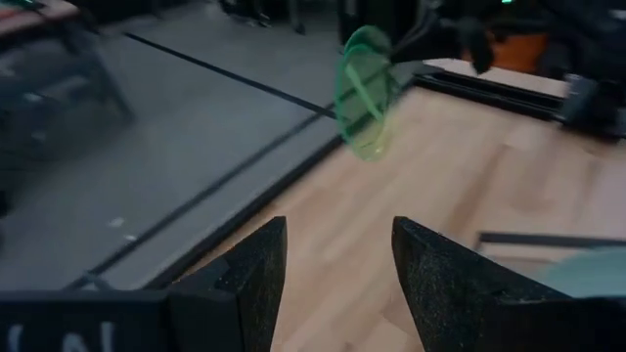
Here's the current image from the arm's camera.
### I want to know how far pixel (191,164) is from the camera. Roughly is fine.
About 2.05 m.

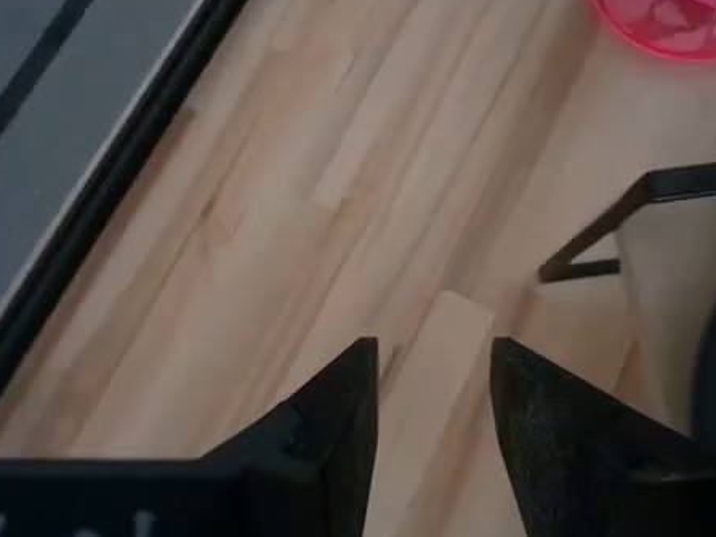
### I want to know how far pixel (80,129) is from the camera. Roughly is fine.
About 1.44 m.

